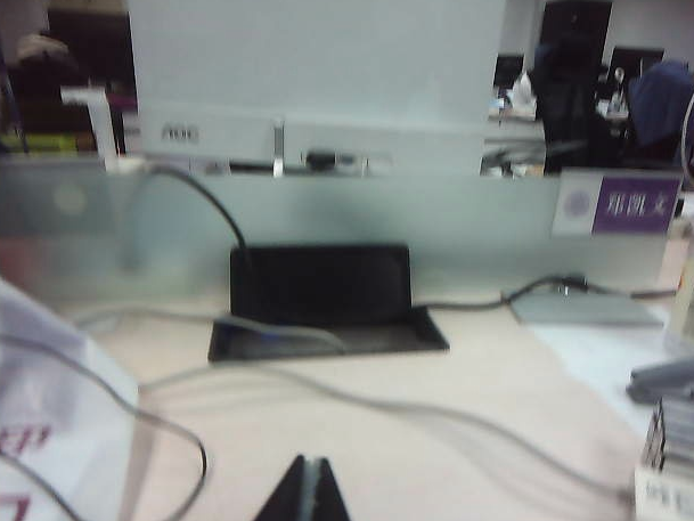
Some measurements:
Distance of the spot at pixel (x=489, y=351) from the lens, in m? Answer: 0.577 m
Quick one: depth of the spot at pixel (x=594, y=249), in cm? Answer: 72.8 cm
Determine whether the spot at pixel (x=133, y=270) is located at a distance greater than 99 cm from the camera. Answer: no
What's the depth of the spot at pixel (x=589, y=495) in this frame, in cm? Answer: 38.3 cm
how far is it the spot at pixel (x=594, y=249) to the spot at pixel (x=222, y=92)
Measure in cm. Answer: 58.8 cm
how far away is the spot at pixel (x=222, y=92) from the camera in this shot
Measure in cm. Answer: 78.2 cm
